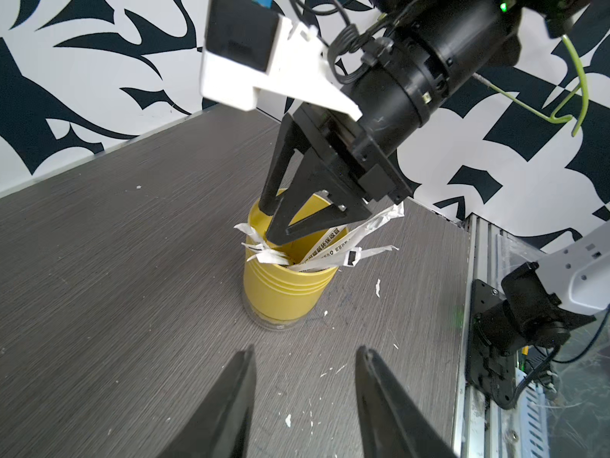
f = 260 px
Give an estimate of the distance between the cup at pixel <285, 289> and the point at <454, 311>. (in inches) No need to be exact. approx 14 inches
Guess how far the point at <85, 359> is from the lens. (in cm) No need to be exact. 29 centimetres from the camera.
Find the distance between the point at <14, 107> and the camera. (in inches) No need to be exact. Depth: 14 inches.
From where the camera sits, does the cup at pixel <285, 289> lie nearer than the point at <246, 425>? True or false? false
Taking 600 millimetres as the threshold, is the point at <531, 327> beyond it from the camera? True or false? false
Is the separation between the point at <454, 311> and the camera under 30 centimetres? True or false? false
